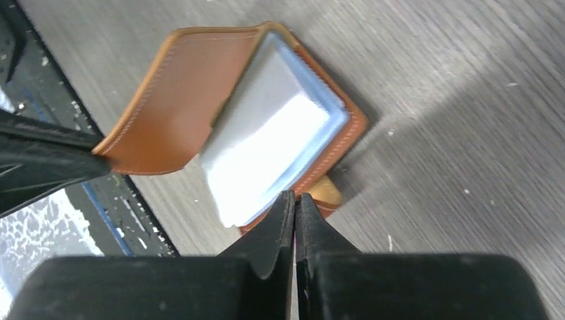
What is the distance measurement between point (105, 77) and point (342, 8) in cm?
21.8

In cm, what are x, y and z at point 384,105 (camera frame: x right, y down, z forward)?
(5.1, -2.7, 17.0)

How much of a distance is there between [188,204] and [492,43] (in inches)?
9.00

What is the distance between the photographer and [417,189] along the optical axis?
17.1 centimetres

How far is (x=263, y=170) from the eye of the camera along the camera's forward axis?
0.193 m

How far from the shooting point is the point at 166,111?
16.3 centimetres

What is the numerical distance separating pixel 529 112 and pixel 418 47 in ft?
0.175

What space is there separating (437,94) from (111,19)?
245mm

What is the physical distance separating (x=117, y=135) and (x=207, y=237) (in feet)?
0.453

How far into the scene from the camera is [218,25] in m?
0.215

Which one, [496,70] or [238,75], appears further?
[238,75]

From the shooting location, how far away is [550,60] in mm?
128

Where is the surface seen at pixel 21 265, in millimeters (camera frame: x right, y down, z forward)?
(-387, 156, 534)

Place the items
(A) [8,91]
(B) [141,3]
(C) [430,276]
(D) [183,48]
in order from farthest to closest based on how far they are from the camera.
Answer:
1. (A) [8,91]
2. (B) [141,3]
3. (D) [183,48]
4. (C) [430,276]

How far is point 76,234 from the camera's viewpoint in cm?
39.9

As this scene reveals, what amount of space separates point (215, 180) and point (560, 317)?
0.621 feet

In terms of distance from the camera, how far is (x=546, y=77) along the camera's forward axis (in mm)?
130

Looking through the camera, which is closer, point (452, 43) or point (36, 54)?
point (452, 43)

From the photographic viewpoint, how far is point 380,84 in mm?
168

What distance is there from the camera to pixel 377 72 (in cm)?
16.7

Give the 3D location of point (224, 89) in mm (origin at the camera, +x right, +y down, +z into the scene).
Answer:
(-30, -37, 184)

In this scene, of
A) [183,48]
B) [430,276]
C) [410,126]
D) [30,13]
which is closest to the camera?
[430,276]
